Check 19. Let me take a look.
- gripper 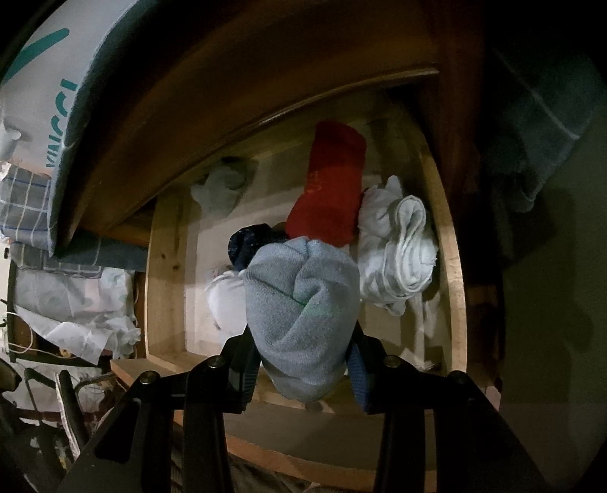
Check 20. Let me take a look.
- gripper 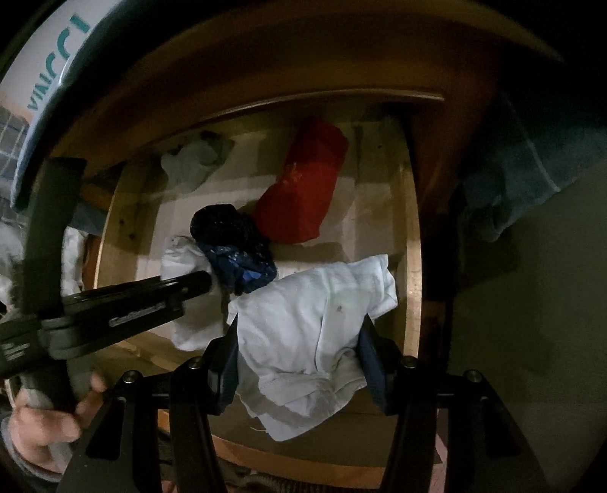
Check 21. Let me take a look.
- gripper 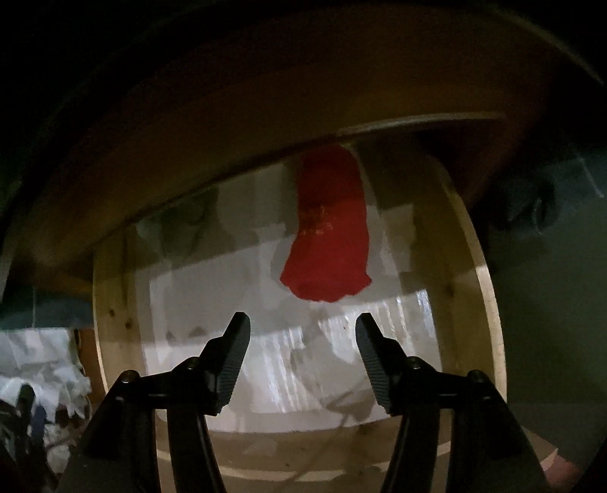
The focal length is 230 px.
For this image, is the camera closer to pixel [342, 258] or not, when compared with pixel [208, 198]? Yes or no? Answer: Yes.
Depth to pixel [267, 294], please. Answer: 20.5cm.
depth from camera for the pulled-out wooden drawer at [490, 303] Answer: 11.4cm.
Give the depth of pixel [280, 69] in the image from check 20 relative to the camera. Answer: 8.2cm.
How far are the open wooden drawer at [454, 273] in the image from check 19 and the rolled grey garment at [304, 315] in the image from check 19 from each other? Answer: 10.0cm.
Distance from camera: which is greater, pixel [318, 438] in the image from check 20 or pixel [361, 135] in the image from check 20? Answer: Pixel [361, 135] in the image from check 20.
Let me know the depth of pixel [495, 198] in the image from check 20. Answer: 11.1cm.
